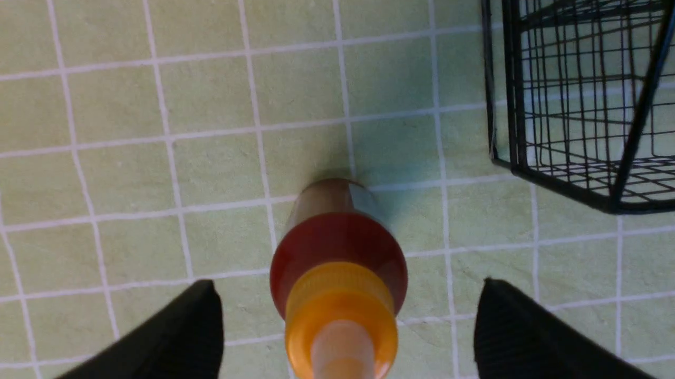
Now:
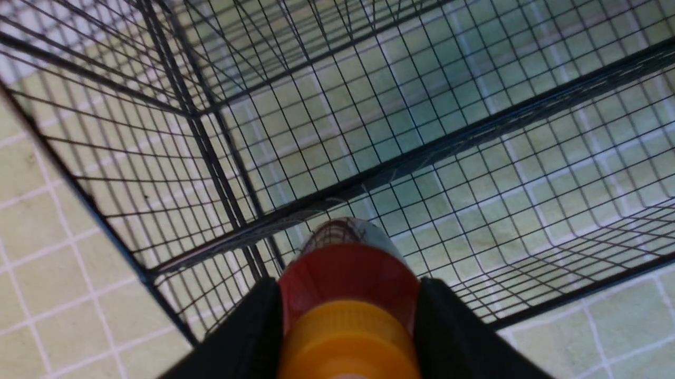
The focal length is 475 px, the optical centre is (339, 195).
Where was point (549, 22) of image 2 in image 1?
out of view
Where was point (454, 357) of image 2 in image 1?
on the gripper
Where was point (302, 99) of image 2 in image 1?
out of view
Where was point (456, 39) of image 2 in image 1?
out of view
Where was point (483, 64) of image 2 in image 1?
out of view
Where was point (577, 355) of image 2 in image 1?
out of view
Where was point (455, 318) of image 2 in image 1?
on the gripper
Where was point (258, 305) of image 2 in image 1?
on the gripper
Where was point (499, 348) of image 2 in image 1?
on the gripper
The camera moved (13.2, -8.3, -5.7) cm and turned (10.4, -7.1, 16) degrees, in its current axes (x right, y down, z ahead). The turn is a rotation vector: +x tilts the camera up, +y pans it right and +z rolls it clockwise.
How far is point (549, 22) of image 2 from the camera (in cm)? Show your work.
Match in image 1: out of view, so can't triangulate
Depth ≈ 29.5 cm
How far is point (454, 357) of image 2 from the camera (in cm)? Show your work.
Match in image 1: it moves with the camera, so can't triangulate
Depth ≈ 8.5 cm
